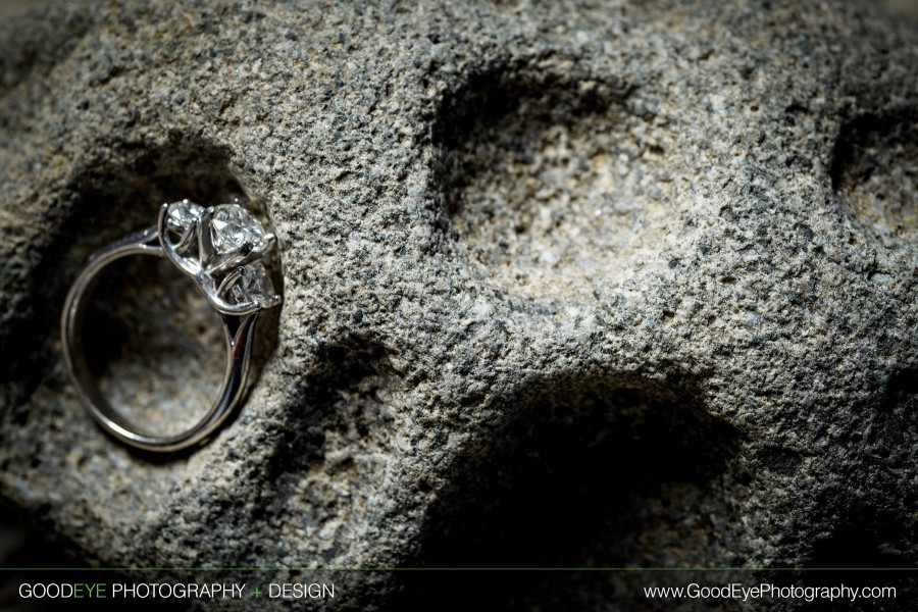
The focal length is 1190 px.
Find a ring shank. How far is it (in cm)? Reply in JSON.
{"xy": [88, 385], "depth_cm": 12.1}
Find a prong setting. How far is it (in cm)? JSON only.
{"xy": [221, 253], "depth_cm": 10.9}
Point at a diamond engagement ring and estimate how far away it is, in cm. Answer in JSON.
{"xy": [220, 282], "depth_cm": 11.0}
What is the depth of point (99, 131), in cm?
11.7
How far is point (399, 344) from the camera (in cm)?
10.6
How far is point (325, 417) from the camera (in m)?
0.11
